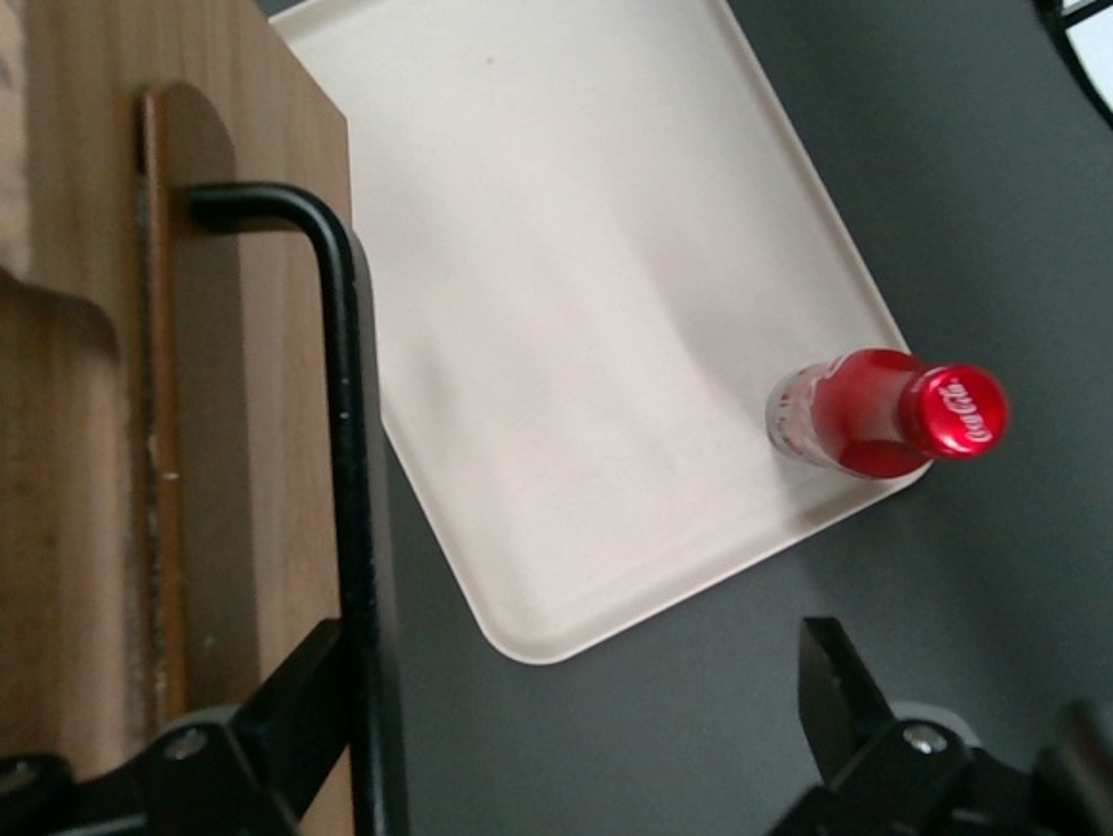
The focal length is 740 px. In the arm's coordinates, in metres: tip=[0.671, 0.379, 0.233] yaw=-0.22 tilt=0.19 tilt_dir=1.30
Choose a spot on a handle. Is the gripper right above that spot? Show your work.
Handle: pixel (345, 398)
Where the gripper would land: (603, 505)
Offset right in the picture: about -0.041 m
Offset up in the picture: about 0.048 m
Picture right, in the arm's axes = (cos(yaw), sin(yaw)) = (cos(-0.22), sin(-0.22)) = (0.976, -0.218)
Picture up, in the arm's axes = (-sin(yaw), cos(yaw)) = (0.218, 0.976)
Move = offset right * picture right + offset up * picture up = -0.041 * (0.976, -0.218) + 0.048 * (0.218, 0.976) = (-0.030, 0.056) m
Goal = tip + move = (0.671, 0.379) + (-0.030, 0.056) = (0.641, 0.435) m
Length of the move = sqrt((-0.030)^2 + 0.056^2) = 0.064 m
Lined up (within 0.02 m)? 0.064 >= 0.02, so no
